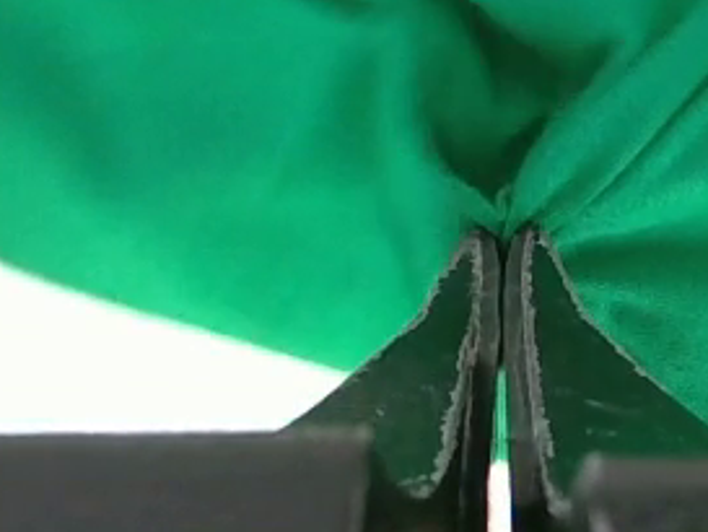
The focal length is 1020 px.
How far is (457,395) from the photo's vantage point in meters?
0.090

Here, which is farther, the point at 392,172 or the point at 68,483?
the point at 392,172

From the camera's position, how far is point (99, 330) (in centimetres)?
25.5

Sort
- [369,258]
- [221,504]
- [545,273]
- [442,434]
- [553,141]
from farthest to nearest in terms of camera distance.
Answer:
[369,258] → [553,141] → [545,273] → [442,434] → [221,504]

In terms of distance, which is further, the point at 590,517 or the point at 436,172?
the point at 436,172

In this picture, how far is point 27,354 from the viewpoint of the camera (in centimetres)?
26.5

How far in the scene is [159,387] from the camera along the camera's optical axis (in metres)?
0.264

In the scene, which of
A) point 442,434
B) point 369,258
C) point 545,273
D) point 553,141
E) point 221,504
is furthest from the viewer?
point 369,258

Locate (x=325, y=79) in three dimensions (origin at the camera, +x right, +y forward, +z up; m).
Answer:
(-0.005, 0.178, 0.033)

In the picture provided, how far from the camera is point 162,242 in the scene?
0.661 ft

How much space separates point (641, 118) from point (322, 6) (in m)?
0.057

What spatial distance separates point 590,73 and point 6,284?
150 mm

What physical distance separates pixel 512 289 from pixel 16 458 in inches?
3.46

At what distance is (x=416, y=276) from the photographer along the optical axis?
0.193 meters

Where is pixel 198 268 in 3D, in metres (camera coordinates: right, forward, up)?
(-0.029, 0.204, 0.000)

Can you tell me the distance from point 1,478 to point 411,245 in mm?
155

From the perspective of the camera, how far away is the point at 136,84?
0.187 m

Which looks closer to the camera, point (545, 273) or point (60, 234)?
point (545, 273)

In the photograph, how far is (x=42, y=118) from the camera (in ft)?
0.627

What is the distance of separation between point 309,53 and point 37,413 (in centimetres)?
14.4

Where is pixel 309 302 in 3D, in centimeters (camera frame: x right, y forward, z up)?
(-0.8, 20.4, -0.7)

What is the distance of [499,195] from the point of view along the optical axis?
0.578 ft
